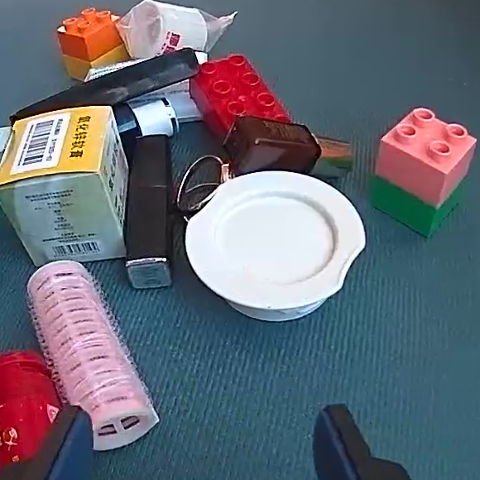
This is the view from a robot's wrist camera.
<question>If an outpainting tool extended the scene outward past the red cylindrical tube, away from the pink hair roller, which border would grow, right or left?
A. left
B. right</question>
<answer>A</answer>
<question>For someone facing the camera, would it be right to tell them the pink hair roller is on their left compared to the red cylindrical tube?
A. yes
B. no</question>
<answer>A</answer>
